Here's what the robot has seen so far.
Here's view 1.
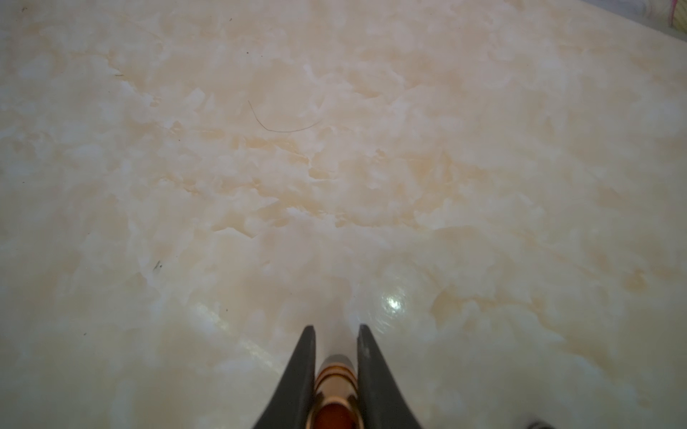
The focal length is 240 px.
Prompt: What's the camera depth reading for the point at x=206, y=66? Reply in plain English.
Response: Approximately 18.4 cm.

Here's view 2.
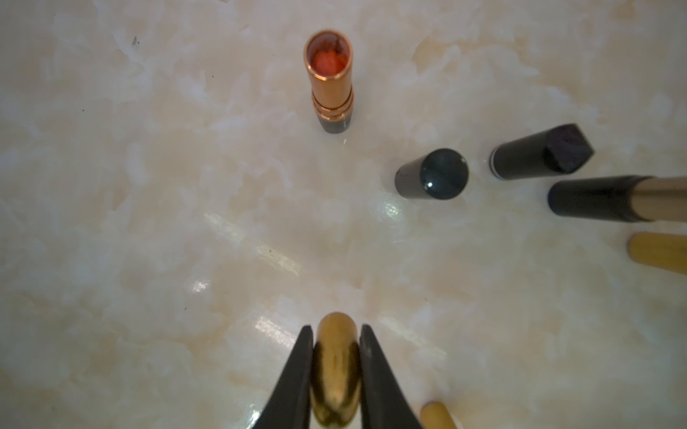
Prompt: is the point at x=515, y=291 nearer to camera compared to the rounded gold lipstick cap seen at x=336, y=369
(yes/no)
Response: no

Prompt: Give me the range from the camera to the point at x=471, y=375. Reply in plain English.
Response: 14.5 cm or so.

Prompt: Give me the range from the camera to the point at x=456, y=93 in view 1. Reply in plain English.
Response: Looks like 17.6 cm.

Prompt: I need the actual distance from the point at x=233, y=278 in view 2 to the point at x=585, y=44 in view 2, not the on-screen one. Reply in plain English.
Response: Around 24.5 cm.

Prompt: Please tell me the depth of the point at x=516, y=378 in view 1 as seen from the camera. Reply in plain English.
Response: Somewhere near 13.0 cm.

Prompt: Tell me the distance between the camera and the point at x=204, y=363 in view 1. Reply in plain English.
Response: Its depth is about 13.4 cm.

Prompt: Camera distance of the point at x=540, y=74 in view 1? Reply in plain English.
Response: Its depth is about 18.0 cm.

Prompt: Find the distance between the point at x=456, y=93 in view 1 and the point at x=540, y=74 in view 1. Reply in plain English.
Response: They're about 6.7 cm apart.

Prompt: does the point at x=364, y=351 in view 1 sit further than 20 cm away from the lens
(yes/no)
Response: no

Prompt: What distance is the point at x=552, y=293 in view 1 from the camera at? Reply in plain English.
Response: That's 14.0 cm.

